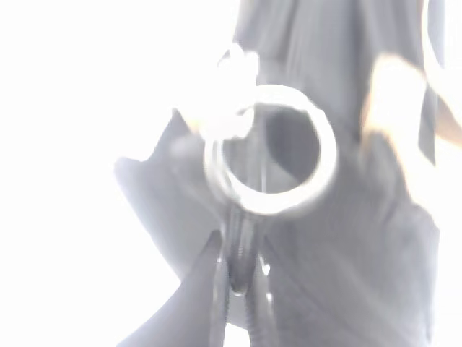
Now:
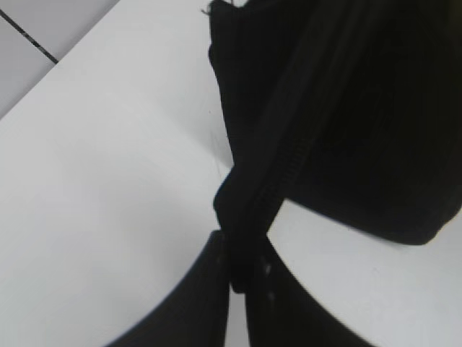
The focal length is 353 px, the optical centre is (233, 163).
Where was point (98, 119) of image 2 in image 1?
out of view
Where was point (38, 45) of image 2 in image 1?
out of view
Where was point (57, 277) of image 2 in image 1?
out of view
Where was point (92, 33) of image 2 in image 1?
out of view
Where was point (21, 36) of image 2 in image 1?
out of view
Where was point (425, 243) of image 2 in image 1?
out of view
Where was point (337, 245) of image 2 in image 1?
out of view
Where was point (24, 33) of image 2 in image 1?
out of view
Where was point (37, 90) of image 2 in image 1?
out of view
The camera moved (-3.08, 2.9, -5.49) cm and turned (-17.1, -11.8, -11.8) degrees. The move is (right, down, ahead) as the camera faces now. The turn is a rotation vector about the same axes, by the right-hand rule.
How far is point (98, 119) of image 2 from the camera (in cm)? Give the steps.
Match in image 1: out of view, so can't triangulate
Estimated depth ≈ 32.6 cm
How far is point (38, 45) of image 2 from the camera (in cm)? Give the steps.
Match in image 1: out of view, so can't triangulate
Estimated depth ≈ 36.6 cm
